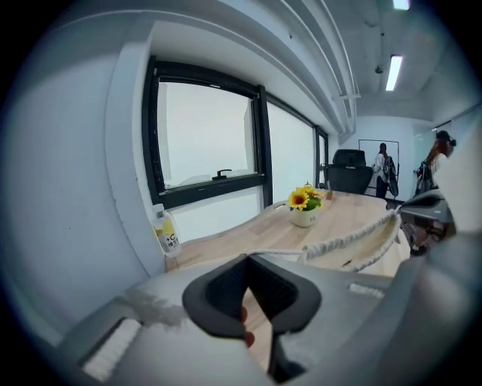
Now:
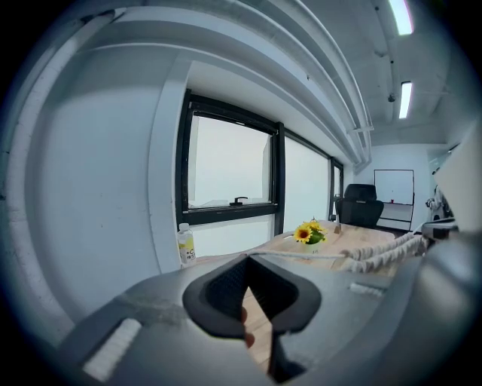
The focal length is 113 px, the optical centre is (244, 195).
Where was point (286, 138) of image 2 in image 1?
[268, 103]
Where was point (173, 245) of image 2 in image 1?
[149, 233]
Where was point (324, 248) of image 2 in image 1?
[320, 215]
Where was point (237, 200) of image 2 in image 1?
[220, 173]
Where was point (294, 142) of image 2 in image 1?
[276, 108]
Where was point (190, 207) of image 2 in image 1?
[167, 188]
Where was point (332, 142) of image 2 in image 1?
[317, 109]
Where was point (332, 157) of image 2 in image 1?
[317, 126]
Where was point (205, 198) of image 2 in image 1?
[183, 175]
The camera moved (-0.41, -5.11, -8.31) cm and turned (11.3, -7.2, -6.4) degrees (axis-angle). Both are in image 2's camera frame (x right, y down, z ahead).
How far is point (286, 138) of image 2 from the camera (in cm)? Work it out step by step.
In image 1: (268, 103)
Lens distortion: too large to triangulate
Depth ~ 123.0 cm
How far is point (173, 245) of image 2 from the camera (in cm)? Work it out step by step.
In image 1: (149, 233)
Lens distortion: too large to triangulate
Depth ~ 39.9 cm
